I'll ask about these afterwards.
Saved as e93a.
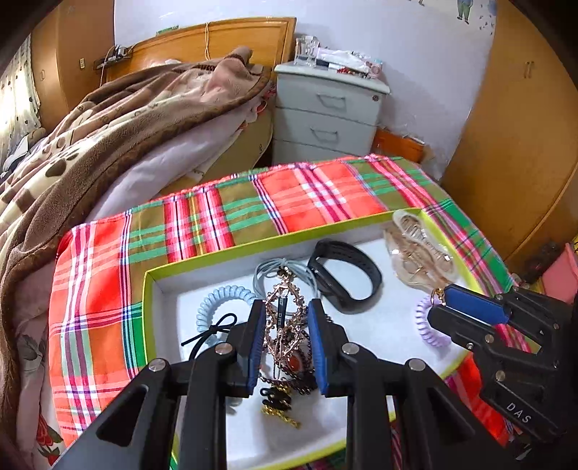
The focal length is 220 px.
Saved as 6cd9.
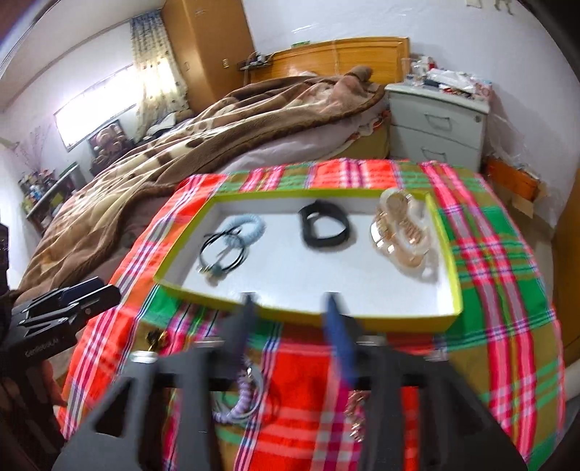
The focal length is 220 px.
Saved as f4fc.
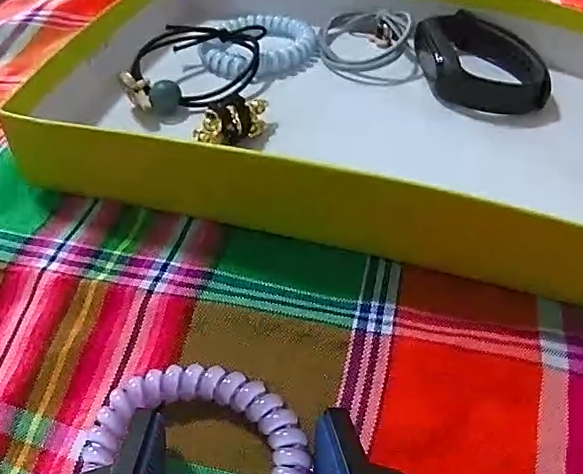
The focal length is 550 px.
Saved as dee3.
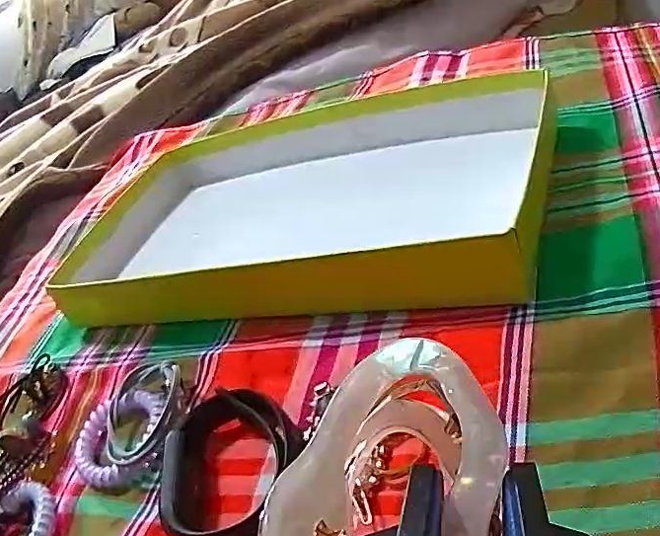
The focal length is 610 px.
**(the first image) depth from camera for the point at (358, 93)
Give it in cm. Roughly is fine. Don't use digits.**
sixty centimetres

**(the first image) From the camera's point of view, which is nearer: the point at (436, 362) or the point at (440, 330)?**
the point at (440, 330)

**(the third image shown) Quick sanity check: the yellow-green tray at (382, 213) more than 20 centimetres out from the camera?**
nope

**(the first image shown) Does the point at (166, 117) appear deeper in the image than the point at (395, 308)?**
yep

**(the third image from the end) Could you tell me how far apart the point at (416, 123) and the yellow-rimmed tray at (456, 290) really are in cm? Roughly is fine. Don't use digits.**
seventy-nine centimetres

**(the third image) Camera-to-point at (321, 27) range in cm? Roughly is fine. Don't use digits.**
twenty-six centimetres

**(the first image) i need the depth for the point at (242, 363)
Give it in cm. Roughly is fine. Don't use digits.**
seven centimetres

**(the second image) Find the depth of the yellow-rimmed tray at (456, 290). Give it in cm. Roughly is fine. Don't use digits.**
thirteen centimetres

